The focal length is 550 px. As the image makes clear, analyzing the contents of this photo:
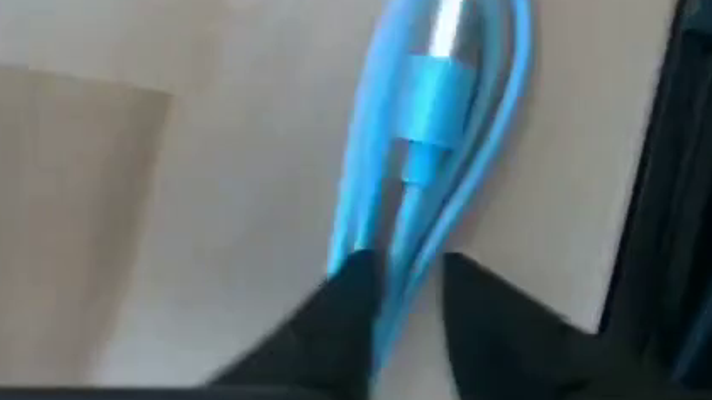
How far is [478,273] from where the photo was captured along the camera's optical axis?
0.093 m

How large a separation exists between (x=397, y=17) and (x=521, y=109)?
2.9cm

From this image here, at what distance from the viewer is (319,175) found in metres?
0.094

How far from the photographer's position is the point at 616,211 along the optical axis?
4.48 inches

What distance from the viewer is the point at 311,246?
0.097 m

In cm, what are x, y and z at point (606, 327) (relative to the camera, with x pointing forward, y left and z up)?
(12.0, -5.5, -2.8)

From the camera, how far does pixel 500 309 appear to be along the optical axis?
79 mm

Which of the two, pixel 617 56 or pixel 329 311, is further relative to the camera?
pixel 617 56

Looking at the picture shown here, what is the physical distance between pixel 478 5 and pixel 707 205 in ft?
0.208

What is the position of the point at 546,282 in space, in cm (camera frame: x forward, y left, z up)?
(11.3, -3.9, -1.7)

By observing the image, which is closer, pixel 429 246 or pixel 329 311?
pixel 329 311

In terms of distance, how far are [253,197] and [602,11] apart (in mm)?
74

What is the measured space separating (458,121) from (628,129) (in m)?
0.039

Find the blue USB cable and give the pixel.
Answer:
[431,117]

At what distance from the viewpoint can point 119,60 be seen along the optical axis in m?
0.085

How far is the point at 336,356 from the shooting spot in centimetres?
6.6

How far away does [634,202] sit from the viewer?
0.115 m
